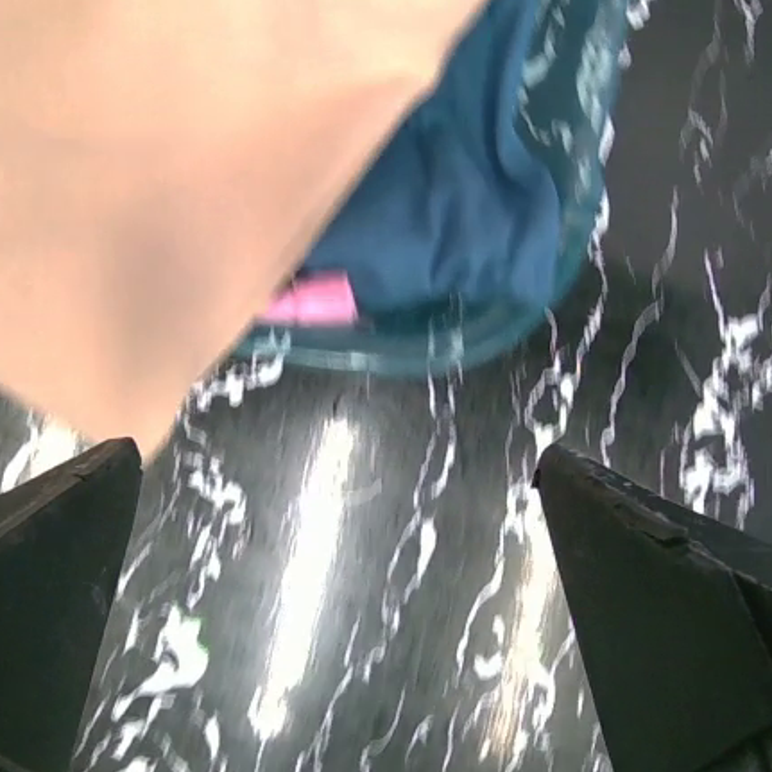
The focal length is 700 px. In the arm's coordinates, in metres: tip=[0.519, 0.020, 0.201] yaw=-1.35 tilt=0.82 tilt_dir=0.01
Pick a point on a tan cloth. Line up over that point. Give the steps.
Tan cloth: pixel (67, 142)
Going straight down, the gripper lands at: (258, 375)
Gap right in the image ~ -0.067 m
Gap up in the image ~ 0.077 m
Image right, in the arm's axes = (cos(yaw), sin(yaw)) = (cos(-1.35), sin(-1.35)) = (0.219, -0.976)
Image up, in the arm's axes = (-sin(yaw), cos(yaw)) = (0.976, 0.219)
Move = gap right * image right + gap up * image up = -0.067 * (0.219, -0.976) + 0.077 * (0.976, 0.219) = (0.060, 0.082) m
Goal = tip + move = (0.519, 0.020) + (0.060, 0.082) = (0.579, 0.102) m
Distance to move = sqrt(0.060**2 + 0.082**2) = 0.102 m
Already lined up (within 0.02 m)? 0.102 >= 0.02, so no
